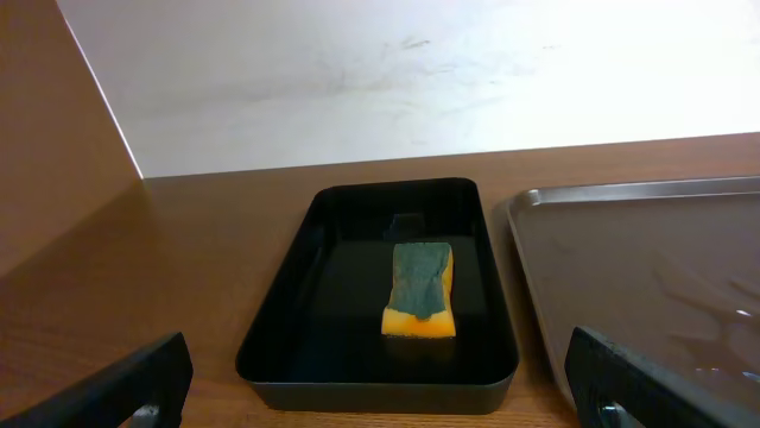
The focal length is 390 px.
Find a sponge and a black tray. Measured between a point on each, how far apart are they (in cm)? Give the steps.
Sponge: pixel (418, 316), depth ≈ 29.2 cm
Black tray: pixel (321, 364), depth ≈ 29.9 cm
Offset across the image ≈ 8.5 cm
Depth offset = 29.9 − 29.2 = 0.7 cm
Distance = √(offset across the image² + depth offset²) = √(8.5² + 0.7²) = 8.5 cm
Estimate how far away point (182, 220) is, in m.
0.540
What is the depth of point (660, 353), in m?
0.267
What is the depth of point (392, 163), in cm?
61.2
